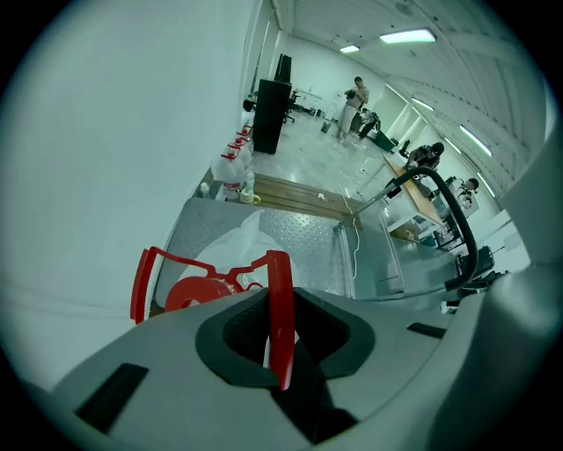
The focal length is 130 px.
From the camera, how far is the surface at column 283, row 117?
5.0 ft from the camera.
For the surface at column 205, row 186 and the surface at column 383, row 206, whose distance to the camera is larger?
The farther one is the surface at column 383, row 206.
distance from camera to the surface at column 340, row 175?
Roughly 7.3 ft.
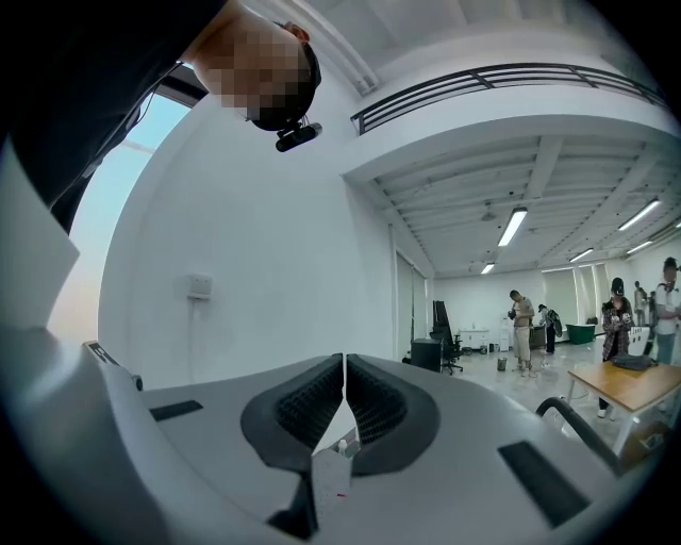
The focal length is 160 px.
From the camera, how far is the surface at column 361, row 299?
4.6 ft from the camera.
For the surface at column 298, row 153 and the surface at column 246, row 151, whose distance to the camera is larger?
The farther one is the surface at column 298, row 153.
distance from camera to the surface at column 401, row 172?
Roughly 5.0 ft.
